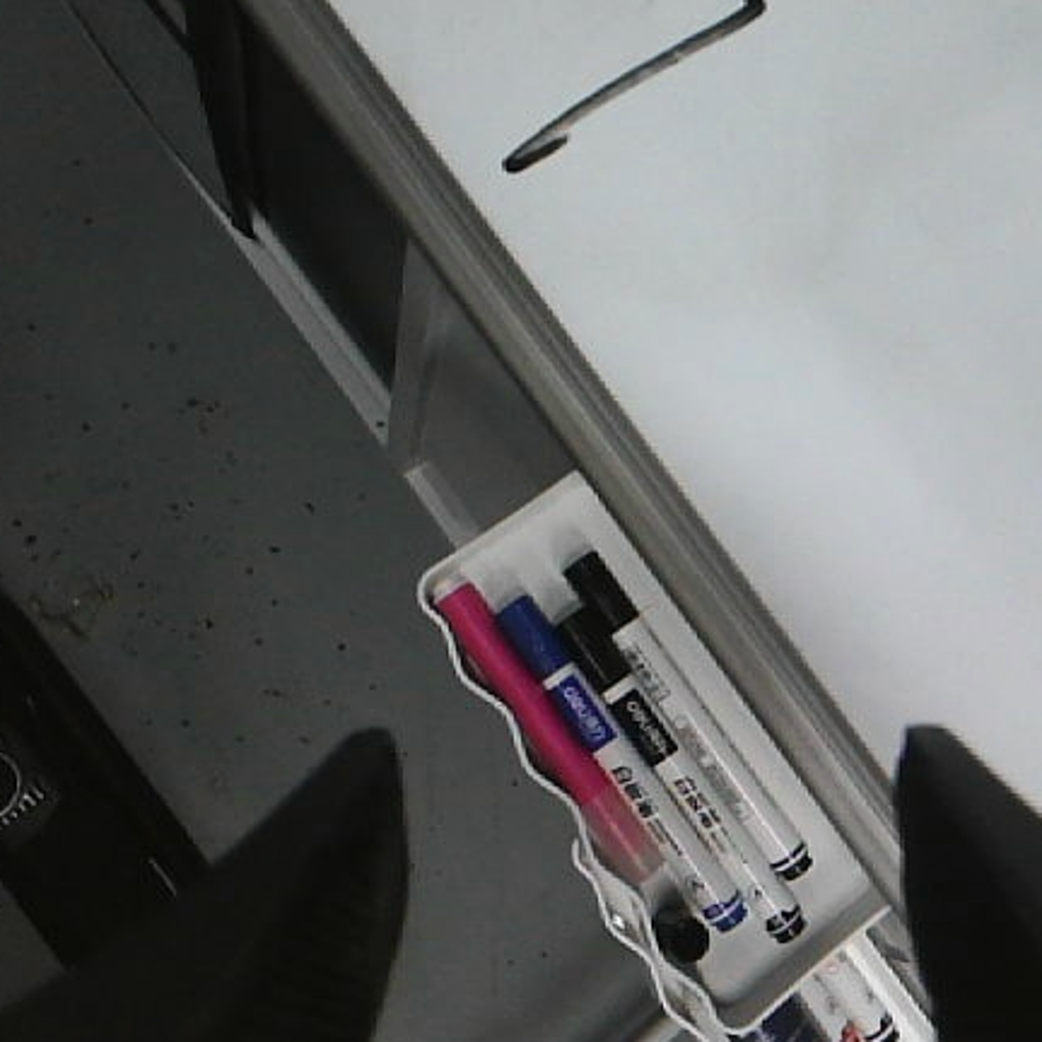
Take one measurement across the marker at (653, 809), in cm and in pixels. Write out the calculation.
Physical size: about 14.1 cm
Edge pixels: (510, 606), (735, 925)
Apparent size = sqrt((735 - 510)^2 + (925 - 606)^2) = 390 px
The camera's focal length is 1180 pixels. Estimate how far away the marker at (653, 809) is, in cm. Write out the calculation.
Depth = focal length * physical size / apparent size = 1180 * 14.1 / 390 = 42.7 cm
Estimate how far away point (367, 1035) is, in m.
0.104
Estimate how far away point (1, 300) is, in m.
1.082
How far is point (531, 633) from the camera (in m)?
0.436
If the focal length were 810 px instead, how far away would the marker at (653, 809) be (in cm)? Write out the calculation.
Depth = focal length * physical size / apparent size = 810 * 14.1 / 390 = 29.3 cm
